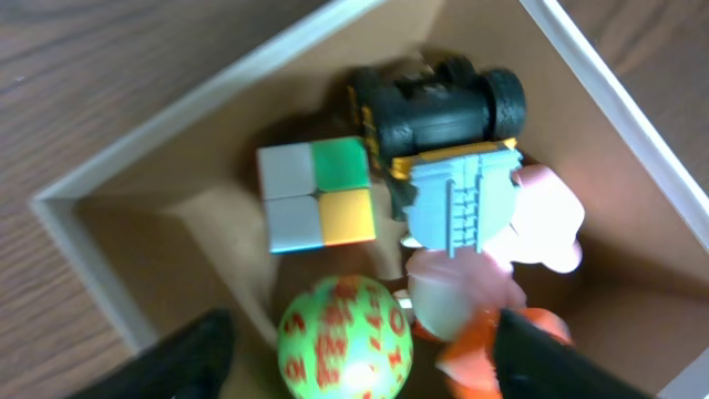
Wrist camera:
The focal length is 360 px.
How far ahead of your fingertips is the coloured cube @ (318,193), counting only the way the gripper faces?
78 millimeters
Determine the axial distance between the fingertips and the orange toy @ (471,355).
39 millimeters
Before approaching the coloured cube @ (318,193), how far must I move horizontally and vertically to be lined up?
Left: 17 millimeters, up: 3 millimeters
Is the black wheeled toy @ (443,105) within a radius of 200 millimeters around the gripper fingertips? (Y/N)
Y
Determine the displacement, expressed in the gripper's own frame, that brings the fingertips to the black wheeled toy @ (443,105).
Right: 35 millimeters, up: 43 millimeters, forward: 75 millimeters
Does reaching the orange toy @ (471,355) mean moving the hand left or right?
Right
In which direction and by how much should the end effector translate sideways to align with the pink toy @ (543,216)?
Right: 84 millimeters
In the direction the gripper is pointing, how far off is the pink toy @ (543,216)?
71 millimeters
